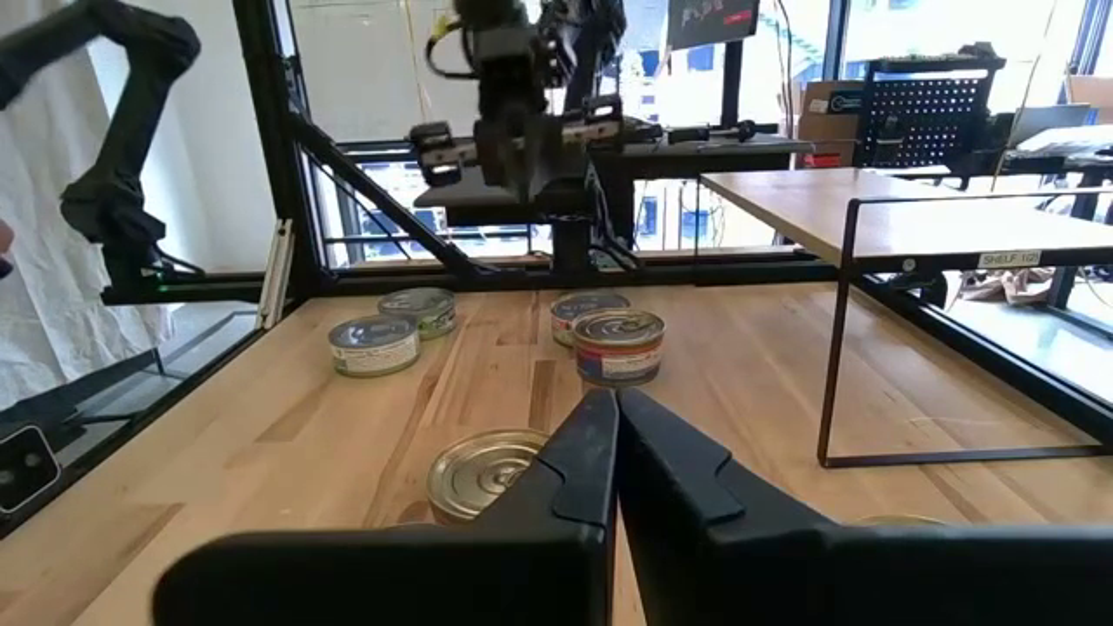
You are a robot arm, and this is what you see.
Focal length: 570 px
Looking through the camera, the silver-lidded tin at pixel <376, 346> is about 53 centimeters away.
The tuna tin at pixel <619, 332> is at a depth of 50 centimeters.
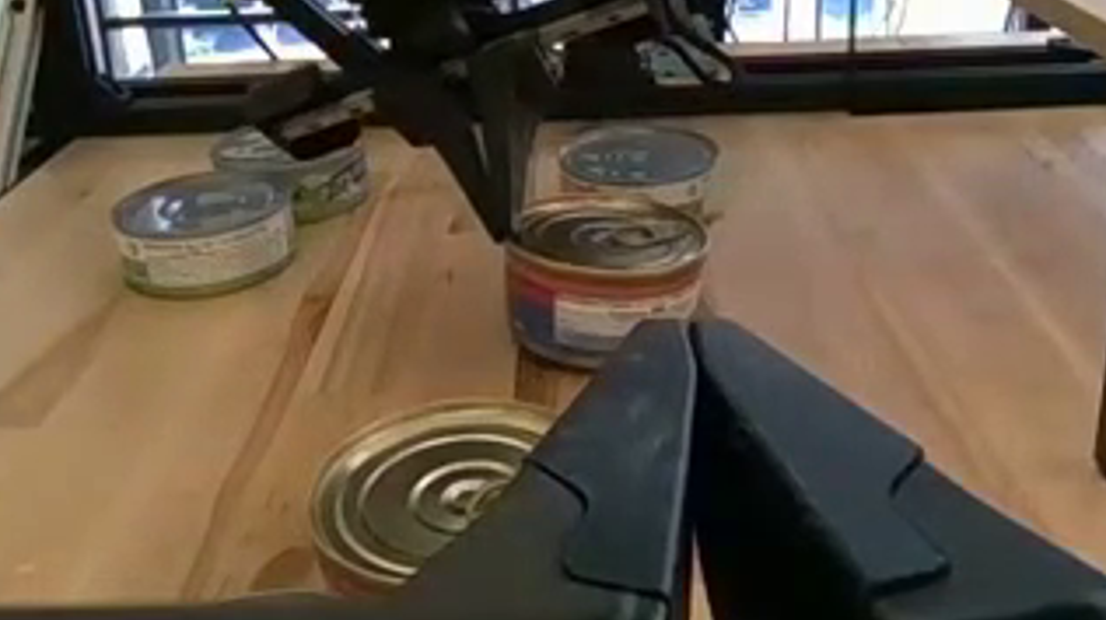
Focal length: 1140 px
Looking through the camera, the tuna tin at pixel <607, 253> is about 45 centimeters away.
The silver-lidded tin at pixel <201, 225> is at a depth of 54 centimeters.
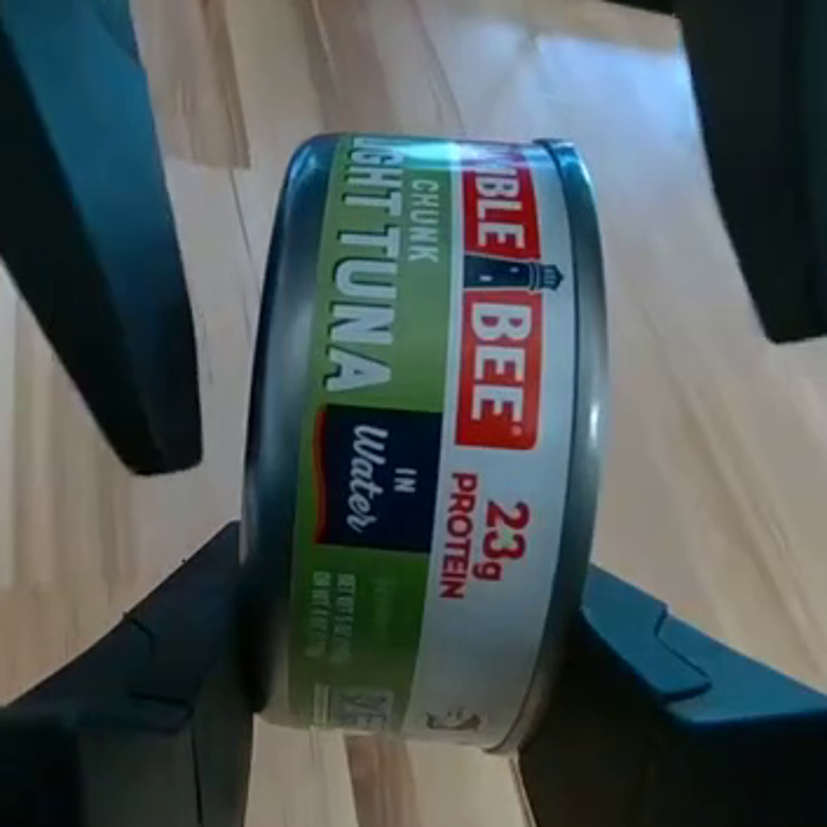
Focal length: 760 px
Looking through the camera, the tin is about 7 centimeters away.
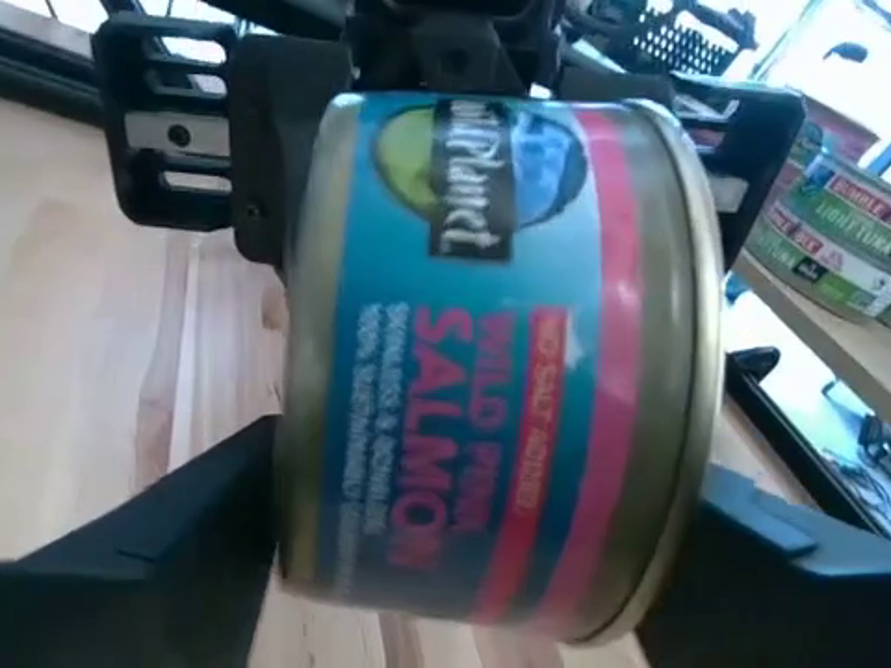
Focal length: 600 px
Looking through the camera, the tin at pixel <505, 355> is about 7 centimeters away.
